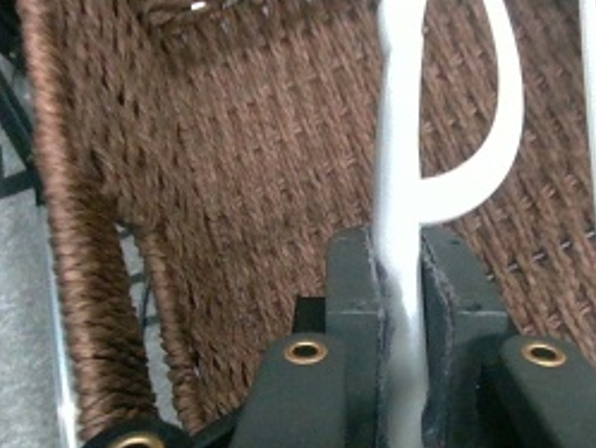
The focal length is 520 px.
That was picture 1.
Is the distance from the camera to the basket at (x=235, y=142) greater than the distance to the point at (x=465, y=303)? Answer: Yes
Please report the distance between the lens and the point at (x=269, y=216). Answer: 0.242 m
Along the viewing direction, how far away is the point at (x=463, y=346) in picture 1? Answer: 0.077 m
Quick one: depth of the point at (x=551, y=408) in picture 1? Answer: 0.058 m
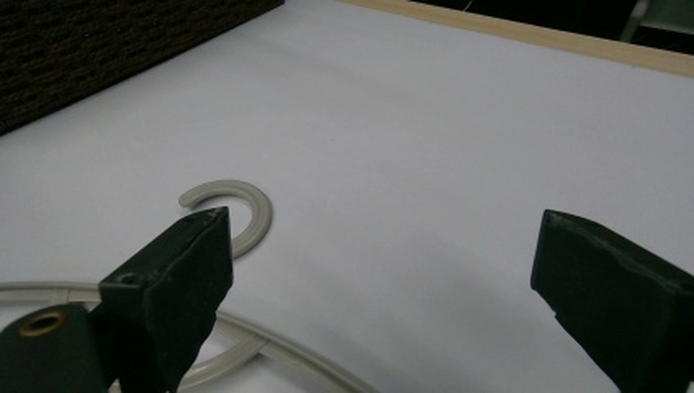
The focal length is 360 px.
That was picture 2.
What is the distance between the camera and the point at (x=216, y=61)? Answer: 0.381 m
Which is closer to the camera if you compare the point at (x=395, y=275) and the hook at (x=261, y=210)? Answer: The point at (x=395, y=275)
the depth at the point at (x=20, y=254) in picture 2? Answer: 0.224 m
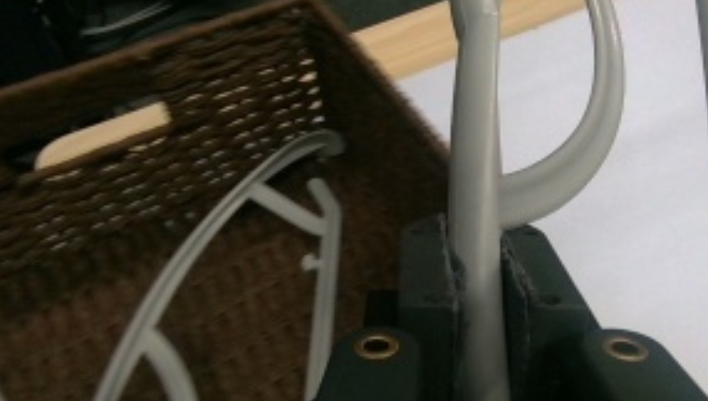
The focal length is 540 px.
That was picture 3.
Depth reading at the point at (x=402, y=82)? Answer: 0.430 m
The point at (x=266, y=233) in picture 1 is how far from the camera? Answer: 0.239 m
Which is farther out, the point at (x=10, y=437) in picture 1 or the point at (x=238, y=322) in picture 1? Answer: The point at (x=10, y=437) in picture 1
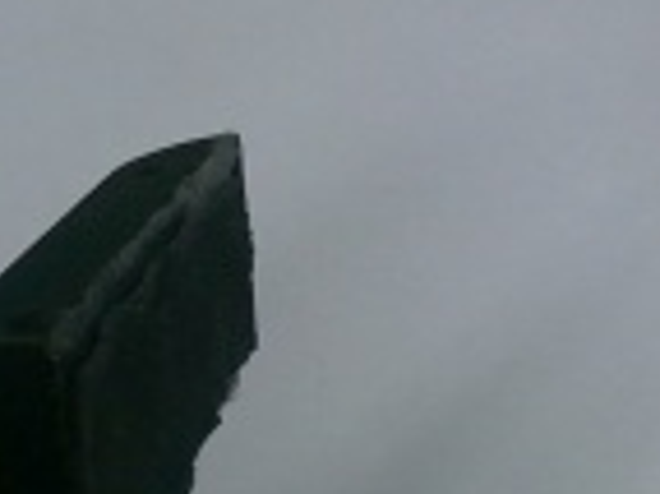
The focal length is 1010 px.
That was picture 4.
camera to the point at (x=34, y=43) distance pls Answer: 0.307 m
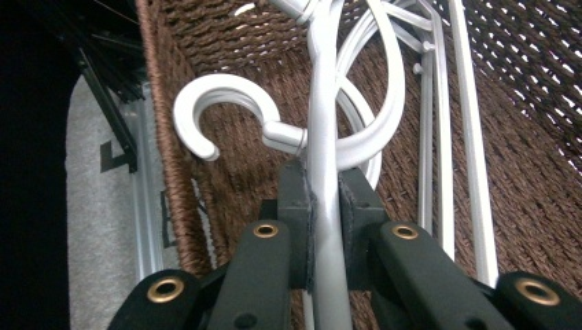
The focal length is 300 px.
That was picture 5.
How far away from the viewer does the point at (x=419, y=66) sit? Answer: 0.275 m
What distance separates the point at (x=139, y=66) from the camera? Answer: 1.201 m
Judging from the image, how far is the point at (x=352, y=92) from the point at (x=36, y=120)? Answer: 1.081 m
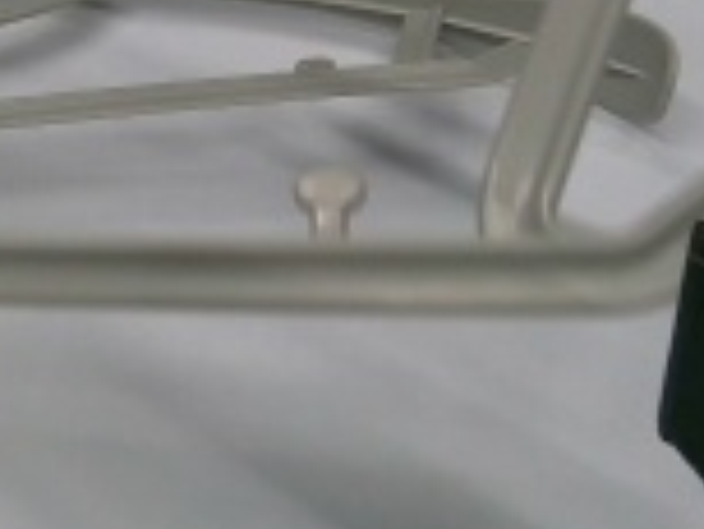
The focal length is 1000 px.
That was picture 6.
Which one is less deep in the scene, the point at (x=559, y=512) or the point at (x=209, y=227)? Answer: The point at (x=559, y=512)
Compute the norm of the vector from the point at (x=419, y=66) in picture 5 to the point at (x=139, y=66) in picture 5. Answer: 1.221 m
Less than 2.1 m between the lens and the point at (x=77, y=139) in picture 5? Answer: Yes
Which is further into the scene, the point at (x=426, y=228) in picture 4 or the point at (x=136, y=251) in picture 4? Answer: The point at (x=426, y=228) in picture 4
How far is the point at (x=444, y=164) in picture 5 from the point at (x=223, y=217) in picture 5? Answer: 0.172 m
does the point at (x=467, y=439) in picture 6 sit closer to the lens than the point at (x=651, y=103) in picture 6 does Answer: Yes
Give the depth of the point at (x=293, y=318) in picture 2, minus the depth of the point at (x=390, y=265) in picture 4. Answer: -0.087 m
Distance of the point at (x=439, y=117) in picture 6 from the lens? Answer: 0.289 m
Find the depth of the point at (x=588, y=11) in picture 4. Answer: 0.321 m
